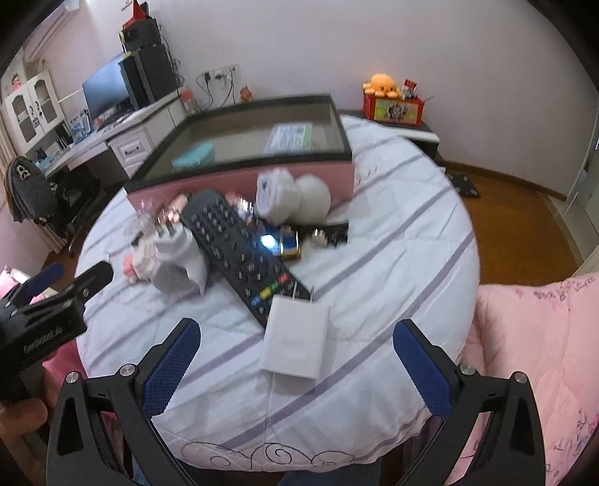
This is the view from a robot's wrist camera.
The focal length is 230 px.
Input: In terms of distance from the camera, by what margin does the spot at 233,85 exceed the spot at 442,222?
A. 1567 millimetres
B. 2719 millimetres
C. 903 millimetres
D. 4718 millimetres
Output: C
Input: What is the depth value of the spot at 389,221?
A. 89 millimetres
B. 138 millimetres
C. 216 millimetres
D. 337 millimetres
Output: C
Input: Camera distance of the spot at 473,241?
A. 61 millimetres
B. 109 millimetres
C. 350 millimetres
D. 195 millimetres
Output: D
